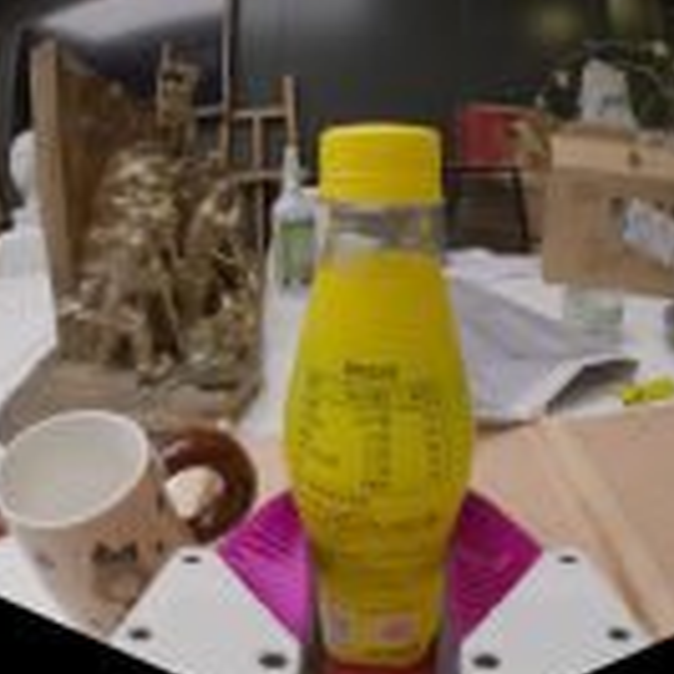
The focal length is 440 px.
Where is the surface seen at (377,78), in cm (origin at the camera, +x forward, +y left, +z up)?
(204.1, -18.6, 135.4)

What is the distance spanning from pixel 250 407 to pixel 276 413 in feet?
0.09

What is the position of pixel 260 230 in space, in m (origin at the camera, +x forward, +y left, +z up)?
(2.299, 0.413, 0.562)

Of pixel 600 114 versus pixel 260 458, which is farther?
pixel 600 114

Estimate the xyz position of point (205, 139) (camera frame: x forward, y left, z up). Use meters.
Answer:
(2.133, 0.727, 1.041)

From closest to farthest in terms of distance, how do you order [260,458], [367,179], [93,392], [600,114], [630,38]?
1. [367,179]
2. [260,458]
3. [93,392]
4. [600,114]
5. [630,38]

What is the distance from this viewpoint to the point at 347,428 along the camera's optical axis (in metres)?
0.10

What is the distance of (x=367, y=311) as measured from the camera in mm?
101

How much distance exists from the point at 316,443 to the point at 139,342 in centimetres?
31.6

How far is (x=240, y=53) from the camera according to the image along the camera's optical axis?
1.97m

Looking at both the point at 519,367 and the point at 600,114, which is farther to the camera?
the point at 600,114

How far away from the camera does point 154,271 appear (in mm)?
371

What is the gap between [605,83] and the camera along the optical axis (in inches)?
64.43

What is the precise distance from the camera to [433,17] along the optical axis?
6.209 ft

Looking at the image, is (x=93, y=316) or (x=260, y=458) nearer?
(x=260, y=458)

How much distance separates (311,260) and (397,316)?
593 millimetres

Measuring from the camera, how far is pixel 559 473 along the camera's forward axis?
0.960 ft

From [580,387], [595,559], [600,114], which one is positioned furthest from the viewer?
[600,114]

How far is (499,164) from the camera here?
5.890ft

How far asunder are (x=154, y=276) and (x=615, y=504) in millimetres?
408

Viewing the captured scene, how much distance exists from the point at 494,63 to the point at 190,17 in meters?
1.69

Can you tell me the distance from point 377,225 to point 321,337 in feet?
0.10

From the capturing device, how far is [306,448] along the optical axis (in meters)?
0.11
